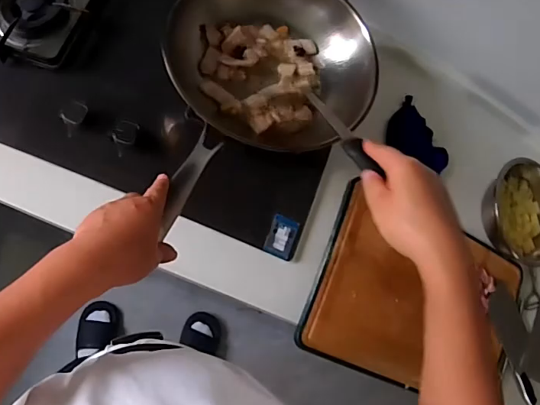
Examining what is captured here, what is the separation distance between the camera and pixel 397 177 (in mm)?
448

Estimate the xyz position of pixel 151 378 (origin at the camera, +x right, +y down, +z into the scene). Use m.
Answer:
(-0.100, 0.152, 0.376)

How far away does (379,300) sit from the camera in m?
0.768

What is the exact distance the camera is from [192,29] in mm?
672

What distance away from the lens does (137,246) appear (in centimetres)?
43.2

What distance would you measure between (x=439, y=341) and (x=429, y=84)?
25.04 inches

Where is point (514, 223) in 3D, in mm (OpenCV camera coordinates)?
(514, 28, 883)

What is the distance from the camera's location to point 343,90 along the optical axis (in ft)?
2.398

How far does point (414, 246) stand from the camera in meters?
0.416

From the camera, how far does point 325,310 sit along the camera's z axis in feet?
2.498

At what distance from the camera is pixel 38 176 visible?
1.382 meters

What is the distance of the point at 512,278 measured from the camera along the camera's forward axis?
2.891 ft

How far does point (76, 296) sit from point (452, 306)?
336 millimetres

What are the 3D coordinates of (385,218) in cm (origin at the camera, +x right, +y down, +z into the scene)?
(11.2, 1.3, 44.5)
